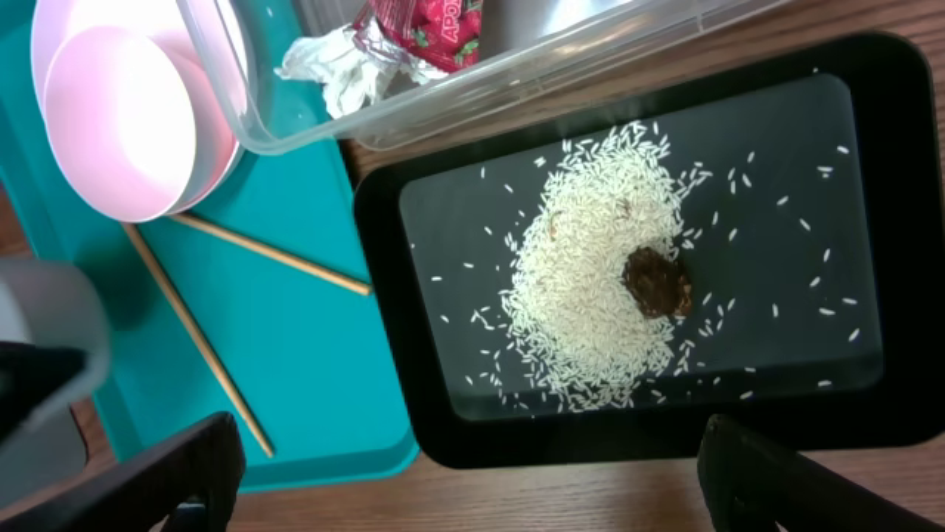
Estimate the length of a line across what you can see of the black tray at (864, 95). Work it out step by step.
True span ≈ 19.2 cm
Opposite edges: (639, 96), (668, 455)
Apparent span = √((668 − 639)² + (455 − 96)²) = 360 px
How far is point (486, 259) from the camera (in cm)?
29.9
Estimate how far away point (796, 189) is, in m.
0.244
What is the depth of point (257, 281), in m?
0.354
